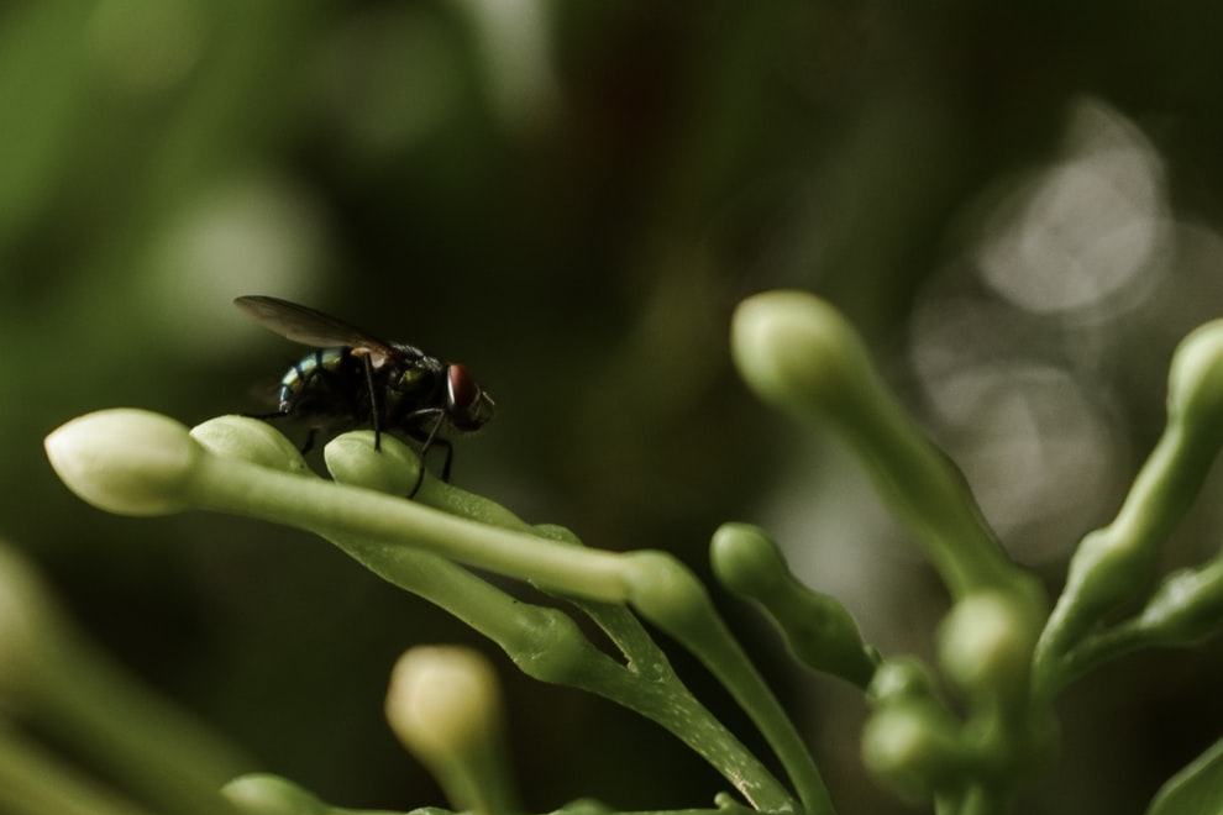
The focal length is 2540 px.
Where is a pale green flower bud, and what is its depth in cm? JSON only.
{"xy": [871, 431], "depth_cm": 9.9}
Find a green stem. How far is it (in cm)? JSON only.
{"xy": [575, 661], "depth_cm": 11.3}
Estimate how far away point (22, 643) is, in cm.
8.4
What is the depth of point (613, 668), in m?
0.113
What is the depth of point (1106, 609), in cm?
10.9
